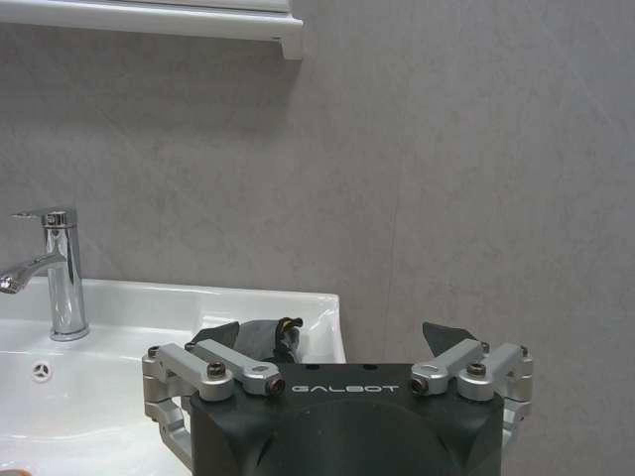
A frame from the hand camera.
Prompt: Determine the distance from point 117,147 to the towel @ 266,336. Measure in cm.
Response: 38.3 cm or so.

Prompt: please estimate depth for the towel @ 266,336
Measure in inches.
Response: About 18.5 in from the camera.

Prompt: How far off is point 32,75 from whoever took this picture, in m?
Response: Close to 0.581 m.

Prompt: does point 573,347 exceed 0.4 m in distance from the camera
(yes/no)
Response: yes

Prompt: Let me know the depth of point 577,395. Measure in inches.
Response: The camera is 26.6 in from point 577,395.

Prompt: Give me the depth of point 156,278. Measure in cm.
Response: Approximately 63.1 cm.

